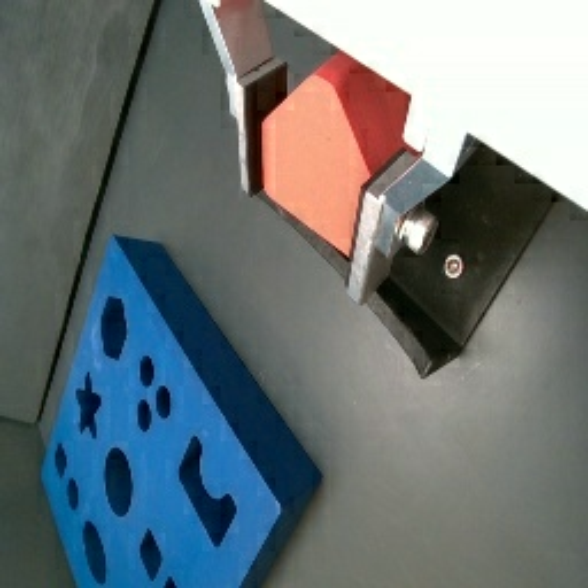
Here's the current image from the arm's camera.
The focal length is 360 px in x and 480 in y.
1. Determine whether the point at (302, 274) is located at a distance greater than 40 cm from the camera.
No
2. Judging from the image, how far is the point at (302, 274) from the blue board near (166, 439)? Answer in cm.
Around 13.6 cm.
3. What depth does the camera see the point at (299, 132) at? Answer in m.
The camera is 0.137 m from the point at (299, 132).
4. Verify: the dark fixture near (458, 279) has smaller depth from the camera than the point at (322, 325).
Yes
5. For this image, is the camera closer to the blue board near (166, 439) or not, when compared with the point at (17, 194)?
Yes
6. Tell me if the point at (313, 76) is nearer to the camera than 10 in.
Yes
